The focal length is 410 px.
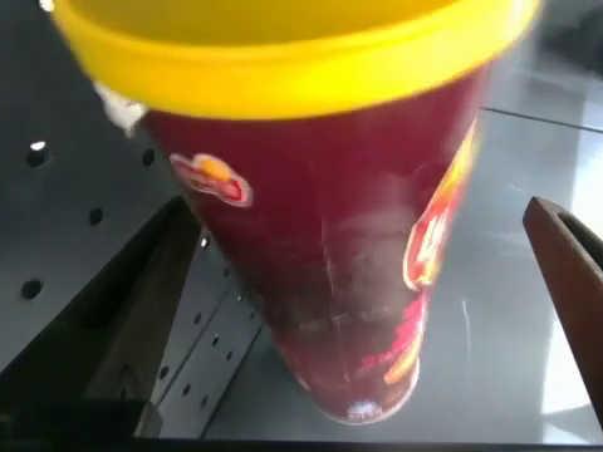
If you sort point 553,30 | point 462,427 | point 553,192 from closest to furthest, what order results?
1. point 462,427
2. point 553,192
3. point 553,30

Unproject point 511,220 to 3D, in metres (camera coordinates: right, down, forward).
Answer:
(0.142, -0.004, 0.265)

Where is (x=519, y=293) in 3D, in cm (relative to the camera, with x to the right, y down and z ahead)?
(13.0, 4.0, 23.3)

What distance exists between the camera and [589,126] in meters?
0.309

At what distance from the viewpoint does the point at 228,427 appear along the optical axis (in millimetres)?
206

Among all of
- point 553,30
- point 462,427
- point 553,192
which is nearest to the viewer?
point 462,427

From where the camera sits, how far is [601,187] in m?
0.271

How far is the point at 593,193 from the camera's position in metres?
0.268

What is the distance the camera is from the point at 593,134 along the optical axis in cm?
30.3

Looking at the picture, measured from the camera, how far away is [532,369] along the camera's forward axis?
0.206 metres

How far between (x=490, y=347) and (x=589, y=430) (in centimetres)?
5.8

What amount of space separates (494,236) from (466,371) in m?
0.094

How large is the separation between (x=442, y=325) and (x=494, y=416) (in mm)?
53

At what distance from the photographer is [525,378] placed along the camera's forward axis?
0.204m

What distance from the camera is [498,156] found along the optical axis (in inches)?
11.92

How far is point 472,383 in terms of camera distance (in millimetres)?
206

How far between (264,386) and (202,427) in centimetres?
3.5

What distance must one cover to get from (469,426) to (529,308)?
0.257 feet

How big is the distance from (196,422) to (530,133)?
1.020 feet

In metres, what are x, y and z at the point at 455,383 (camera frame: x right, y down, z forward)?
(0.081, 0.083, 0.208)

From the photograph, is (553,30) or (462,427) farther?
(553,30)

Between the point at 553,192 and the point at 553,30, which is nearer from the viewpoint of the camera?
the point at 553,192

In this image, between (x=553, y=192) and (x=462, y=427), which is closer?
(x=462, y=427)
